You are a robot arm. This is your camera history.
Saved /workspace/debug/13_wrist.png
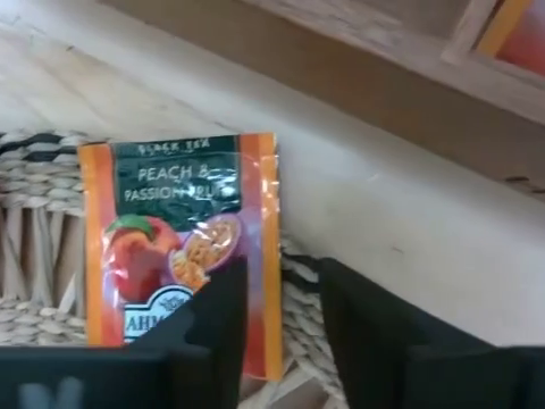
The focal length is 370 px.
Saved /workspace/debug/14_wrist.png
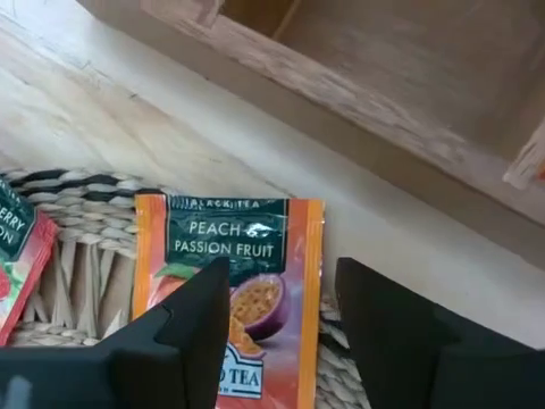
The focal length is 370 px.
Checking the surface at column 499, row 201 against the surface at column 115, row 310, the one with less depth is the surface at column 499, row 201.
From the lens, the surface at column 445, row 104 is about 5in away.
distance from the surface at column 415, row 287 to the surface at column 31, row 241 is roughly 6in
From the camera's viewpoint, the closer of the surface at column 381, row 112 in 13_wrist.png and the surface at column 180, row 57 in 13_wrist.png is the surface at column 381, row 112 in 13_wrist.png.
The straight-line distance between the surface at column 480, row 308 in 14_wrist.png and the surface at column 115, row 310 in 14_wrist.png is 5in.
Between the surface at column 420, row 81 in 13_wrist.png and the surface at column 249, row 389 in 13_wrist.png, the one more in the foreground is the surface at column 420, row 81 in 13_wrist.png.
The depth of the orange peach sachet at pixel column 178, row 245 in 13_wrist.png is 5in.
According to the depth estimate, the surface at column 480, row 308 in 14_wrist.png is 5in from the camera.
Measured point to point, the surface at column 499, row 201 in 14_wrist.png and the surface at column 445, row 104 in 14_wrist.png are 2in apart.
